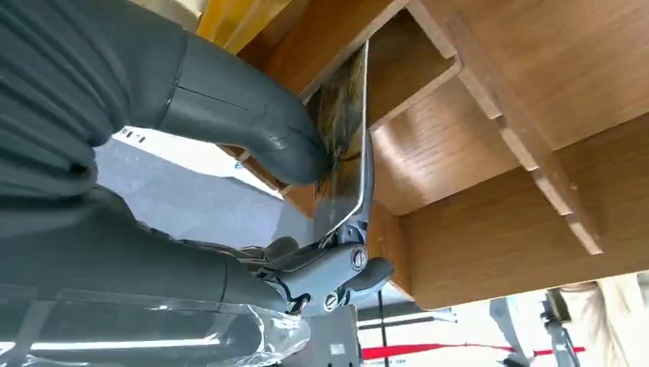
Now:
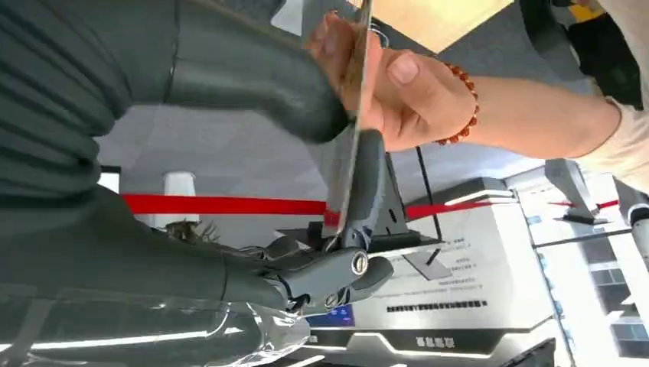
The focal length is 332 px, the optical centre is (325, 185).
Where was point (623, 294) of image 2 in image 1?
out of view
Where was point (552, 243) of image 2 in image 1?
out of view
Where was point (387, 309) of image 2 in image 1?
out of view
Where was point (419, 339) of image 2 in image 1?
out of view
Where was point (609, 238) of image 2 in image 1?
out of view
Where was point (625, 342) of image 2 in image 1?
out of view
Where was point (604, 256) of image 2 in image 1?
out of view
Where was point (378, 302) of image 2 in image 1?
out of view
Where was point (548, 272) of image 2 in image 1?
out of view
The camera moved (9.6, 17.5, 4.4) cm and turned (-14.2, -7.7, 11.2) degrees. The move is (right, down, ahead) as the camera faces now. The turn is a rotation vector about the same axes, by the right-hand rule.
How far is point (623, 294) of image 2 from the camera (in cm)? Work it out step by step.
Match in image 1: out of view, so can't triangulate
Estimated depth ≈ 433.0 cm
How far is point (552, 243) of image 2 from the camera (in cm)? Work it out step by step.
Match in image 1: out of view, so can't triangulate
Estimated depth ≈ 484.0 cm
